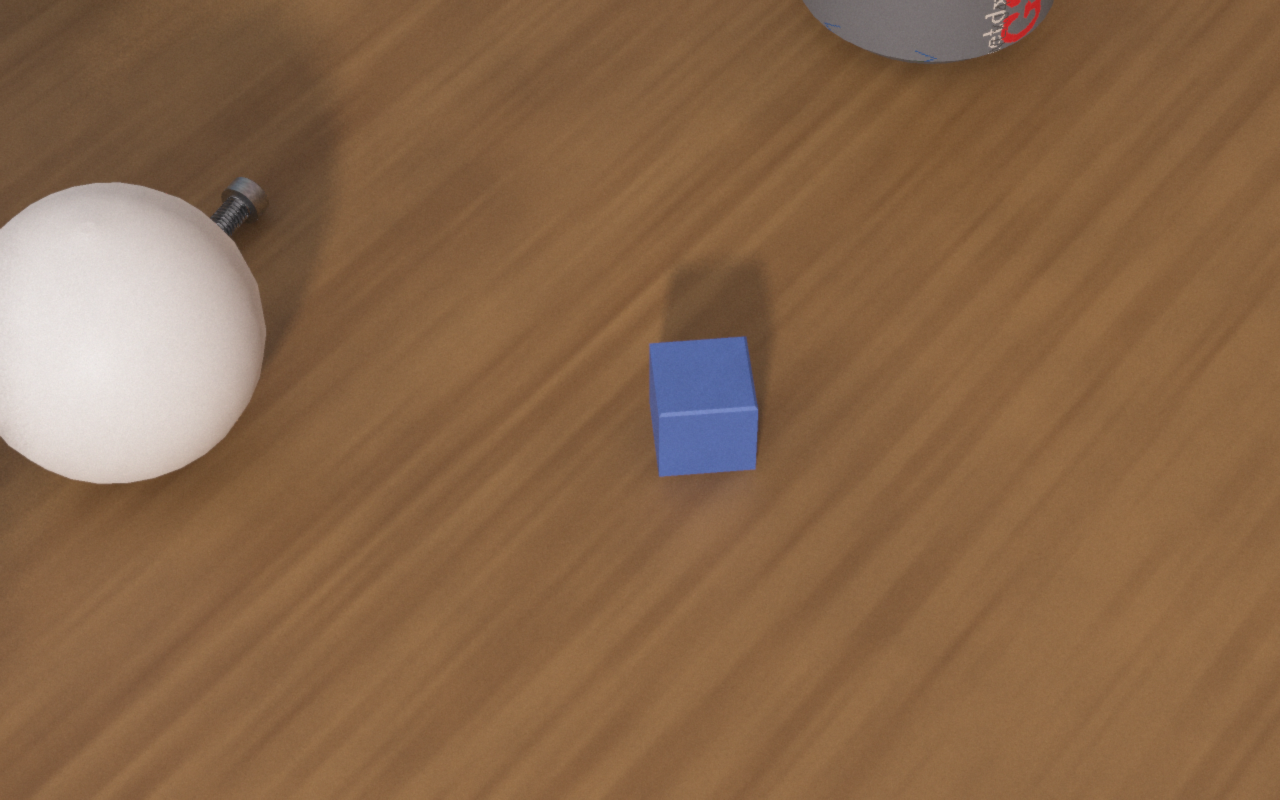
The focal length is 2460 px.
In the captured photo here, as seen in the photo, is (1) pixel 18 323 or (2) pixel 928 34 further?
(2) pixel 928 34

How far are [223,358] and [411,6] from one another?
0.148 metres

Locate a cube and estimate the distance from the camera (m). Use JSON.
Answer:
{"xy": [703, 406], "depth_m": 0.466}

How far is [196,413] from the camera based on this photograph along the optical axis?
0.451 metres

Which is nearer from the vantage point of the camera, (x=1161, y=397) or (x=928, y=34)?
(x=1161, y=397)

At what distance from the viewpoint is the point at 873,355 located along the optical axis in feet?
1.638

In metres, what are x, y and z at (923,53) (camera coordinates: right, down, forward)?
(0.063, -0.077, 0.547)

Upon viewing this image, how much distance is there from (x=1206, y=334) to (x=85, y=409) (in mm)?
224

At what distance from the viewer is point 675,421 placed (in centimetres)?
46.6

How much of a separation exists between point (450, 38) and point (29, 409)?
0.527 feet

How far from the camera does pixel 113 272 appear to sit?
44.0cm

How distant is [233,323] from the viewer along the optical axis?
452 mm

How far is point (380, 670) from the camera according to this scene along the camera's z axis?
0.450 metres

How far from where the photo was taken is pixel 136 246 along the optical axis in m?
0.444

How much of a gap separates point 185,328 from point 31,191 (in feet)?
0.347

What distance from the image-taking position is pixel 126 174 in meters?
0.535

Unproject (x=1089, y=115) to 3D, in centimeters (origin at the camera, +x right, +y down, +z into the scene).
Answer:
(9.9, -6.3, 54.5)
